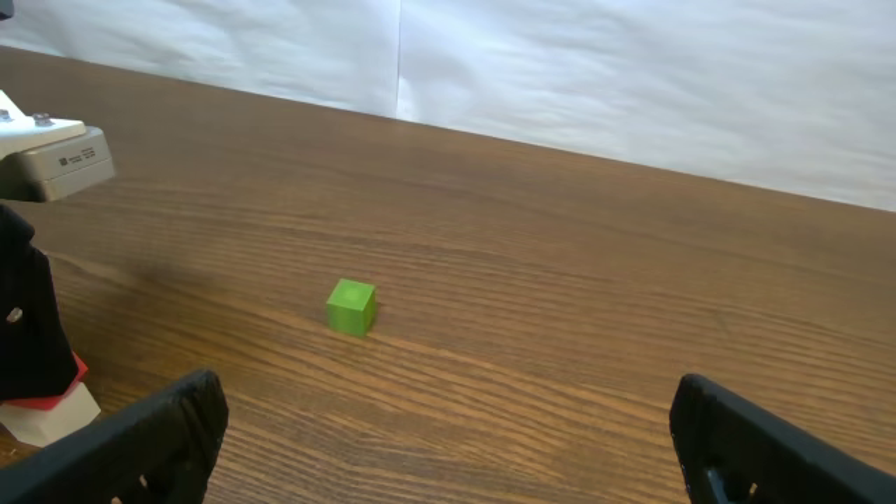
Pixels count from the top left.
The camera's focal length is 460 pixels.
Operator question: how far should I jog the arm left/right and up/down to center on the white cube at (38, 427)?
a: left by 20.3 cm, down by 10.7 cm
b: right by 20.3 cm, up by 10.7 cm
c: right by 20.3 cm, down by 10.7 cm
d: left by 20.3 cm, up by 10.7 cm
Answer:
a
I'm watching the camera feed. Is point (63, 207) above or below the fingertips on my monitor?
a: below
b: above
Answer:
b
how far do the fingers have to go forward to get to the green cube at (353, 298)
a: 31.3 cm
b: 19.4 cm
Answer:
b
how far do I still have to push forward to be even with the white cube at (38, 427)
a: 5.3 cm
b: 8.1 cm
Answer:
b
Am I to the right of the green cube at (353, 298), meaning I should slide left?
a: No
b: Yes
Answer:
b
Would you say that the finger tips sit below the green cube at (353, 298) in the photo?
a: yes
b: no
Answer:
a
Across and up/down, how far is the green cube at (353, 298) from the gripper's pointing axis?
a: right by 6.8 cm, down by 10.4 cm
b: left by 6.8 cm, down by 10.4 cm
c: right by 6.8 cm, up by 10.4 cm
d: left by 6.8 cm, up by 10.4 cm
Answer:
b
